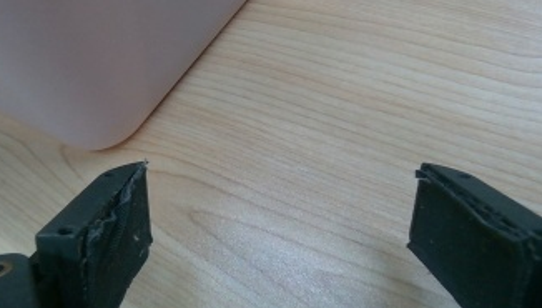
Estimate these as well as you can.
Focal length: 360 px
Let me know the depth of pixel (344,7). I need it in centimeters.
Its depth is about 19 cm.

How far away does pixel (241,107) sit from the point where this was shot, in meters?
Depth: 0.16 m.

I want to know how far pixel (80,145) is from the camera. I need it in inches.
6 in.

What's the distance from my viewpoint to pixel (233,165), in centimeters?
That's 14 cm.

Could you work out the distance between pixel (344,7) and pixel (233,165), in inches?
~4 in

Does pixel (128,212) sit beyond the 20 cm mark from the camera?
no

